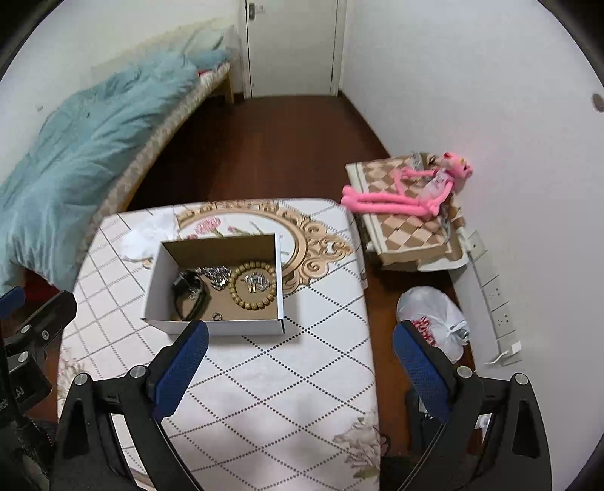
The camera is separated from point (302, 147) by 1.35 meters.
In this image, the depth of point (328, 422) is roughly 0.24 meters.
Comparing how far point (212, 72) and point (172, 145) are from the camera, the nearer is point (212, 72).
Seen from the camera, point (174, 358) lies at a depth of 0.08 meters.
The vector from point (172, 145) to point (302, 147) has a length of 0.98 meters.
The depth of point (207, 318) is 0.31 meters.
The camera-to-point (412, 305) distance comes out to 0.68 meters.
